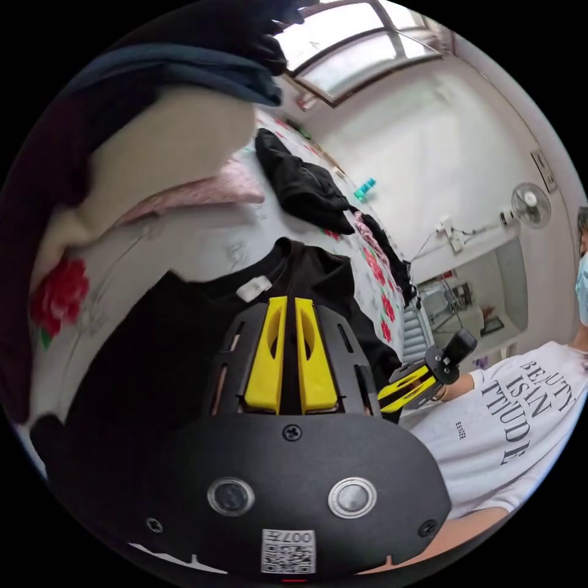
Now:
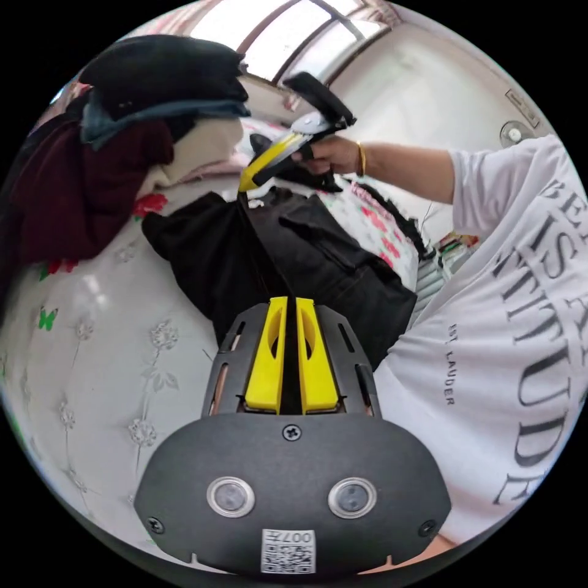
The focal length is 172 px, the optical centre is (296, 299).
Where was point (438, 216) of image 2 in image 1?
[427, 258]
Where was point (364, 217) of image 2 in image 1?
[366, 266]
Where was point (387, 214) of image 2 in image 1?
[384, 256]
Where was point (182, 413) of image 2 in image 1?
out of view
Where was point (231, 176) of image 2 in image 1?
[217, 208]
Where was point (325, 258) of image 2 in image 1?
hidden
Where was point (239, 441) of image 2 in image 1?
on the gripper
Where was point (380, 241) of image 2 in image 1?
[380, 303]
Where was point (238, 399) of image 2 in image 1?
on the gripper
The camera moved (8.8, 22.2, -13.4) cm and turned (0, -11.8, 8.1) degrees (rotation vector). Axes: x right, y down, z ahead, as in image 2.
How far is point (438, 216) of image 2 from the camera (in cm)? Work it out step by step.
In image 1: (427, 258)
Lens distortion: too large to triangulate
Depth ≈ 127.5 cm
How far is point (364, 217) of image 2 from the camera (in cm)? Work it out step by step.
In image 1: (366, 266)
Lens distortion: too large to triangulate
Depth ≈ 77.2 cm
